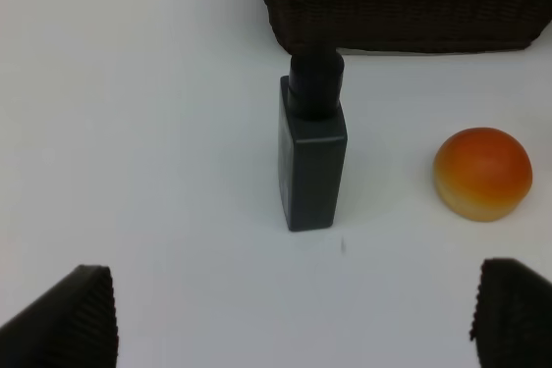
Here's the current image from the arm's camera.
Query: If the pump bottle near (312, 163) should be pushed toward the peach-like fruit near (483, 174), do the fingers go on its left or right side in the camera image?
Result: left
Query: Is it true or false that the peach-like fruit near (483, 174) lies on the side of the pump bottle near (312, 163) opposite the left?
Result: true
